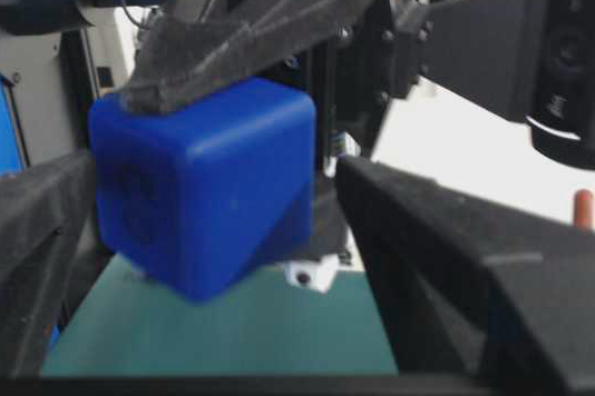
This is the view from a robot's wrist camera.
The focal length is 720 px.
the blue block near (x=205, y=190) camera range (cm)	14
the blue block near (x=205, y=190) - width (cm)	5
